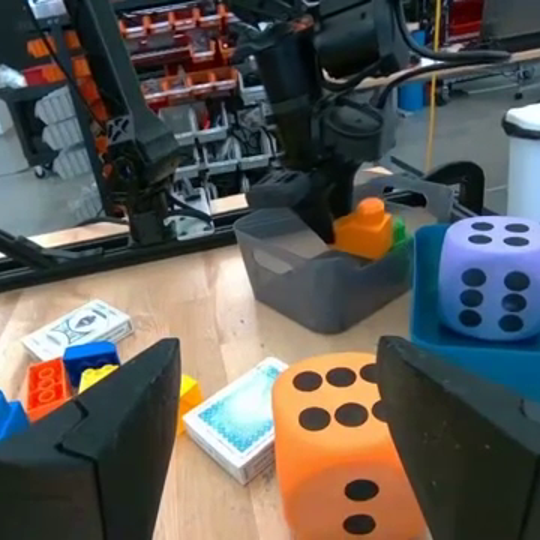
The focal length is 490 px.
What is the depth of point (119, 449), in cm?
6.6
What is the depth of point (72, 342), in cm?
46.2
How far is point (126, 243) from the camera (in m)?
0.67
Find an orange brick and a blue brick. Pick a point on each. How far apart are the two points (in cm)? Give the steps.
Orange brick: pixel (50, 390), depth ~ 39.9 cm
Blue brick: pixel (93, 354), depth ~ 41.8 cm
Gap in the image plane ~ 4.1 cm
Depth gap = 41.8 - 39.9 = 1.9 cm
Straight-line distance = sqrt(gap in the image plane**2 + depth gap**2) = sqrt(4.1**2 + 1.9**2) = 4.5 cm
